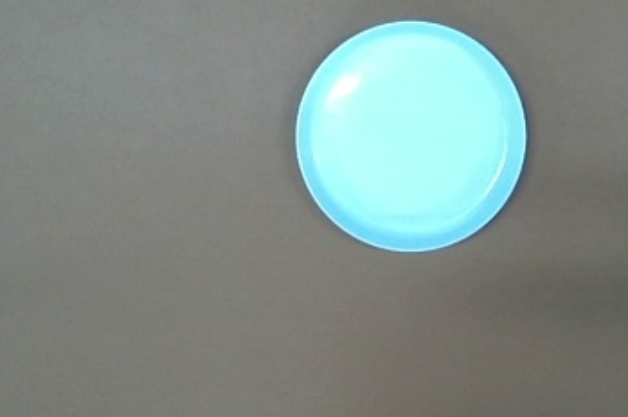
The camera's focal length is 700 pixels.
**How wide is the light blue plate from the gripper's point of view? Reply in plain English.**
Probably around 0.187 m.

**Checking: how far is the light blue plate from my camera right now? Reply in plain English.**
Looks like 0.577 m.

